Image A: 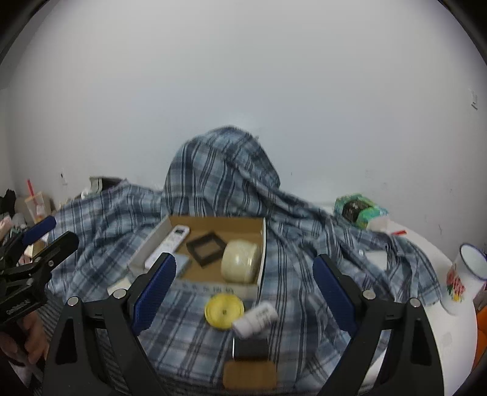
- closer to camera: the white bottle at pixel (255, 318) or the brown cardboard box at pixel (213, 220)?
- the white bottle
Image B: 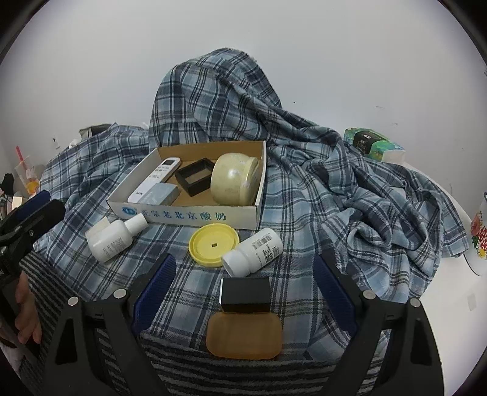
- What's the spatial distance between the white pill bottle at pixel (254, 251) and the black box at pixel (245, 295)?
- 0.044 meters
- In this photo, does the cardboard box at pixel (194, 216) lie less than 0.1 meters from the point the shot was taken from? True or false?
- false
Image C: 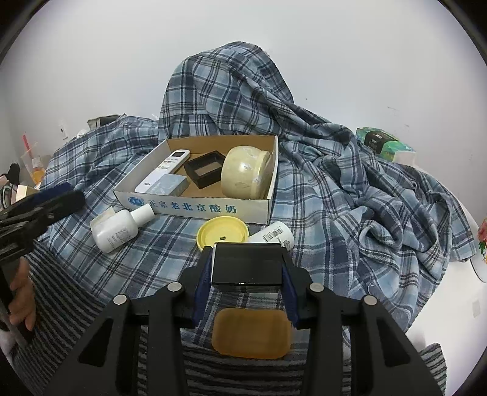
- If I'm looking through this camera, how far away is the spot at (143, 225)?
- 0.236 meters
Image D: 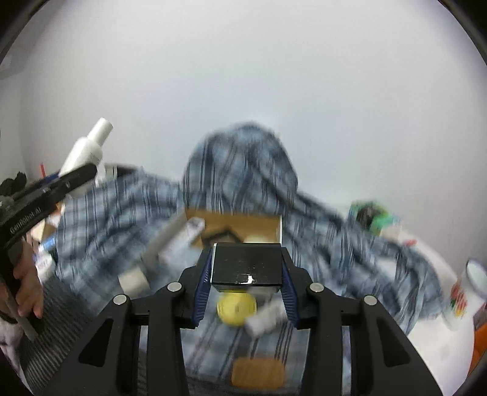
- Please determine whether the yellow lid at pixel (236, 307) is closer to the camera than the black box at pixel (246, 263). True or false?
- false
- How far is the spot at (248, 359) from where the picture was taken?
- 0.169 meters
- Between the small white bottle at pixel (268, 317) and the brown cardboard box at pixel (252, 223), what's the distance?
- 0.232 meters
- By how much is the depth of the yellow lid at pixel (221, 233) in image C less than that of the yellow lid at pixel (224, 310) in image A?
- 0.035 meters
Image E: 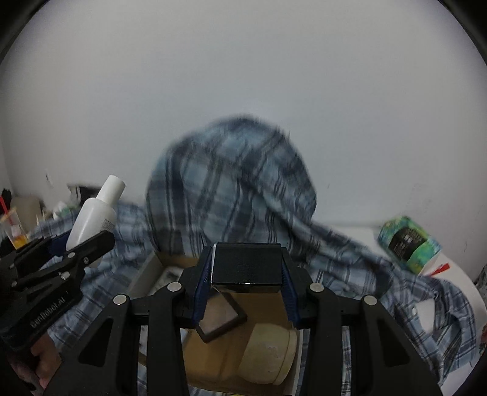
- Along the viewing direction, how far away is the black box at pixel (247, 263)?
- 0.100 meters
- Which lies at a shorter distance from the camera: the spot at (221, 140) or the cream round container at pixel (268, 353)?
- the cream round container at pixel (268, 353)
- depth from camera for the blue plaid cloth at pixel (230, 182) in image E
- 0.219 meters
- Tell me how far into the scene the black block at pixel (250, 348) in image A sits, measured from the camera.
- 0.167 meters
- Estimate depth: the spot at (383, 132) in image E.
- 0.267 meters
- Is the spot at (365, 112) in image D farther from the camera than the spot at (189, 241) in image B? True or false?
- true
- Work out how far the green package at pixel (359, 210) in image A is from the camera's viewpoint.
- 0.386 meters
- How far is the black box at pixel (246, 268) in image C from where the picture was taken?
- 0.098 meters
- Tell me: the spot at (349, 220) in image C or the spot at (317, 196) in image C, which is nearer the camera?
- the spot at (349, 220) in image C
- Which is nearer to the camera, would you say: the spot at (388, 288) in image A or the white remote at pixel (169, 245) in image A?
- the spot at (388, 288) in image A
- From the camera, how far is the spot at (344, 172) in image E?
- 0.328 meters
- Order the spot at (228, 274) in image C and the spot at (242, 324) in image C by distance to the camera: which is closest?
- the spot at (228, 274) in image C
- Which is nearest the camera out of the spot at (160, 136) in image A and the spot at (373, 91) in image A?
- the spot at (373, 91) in image A
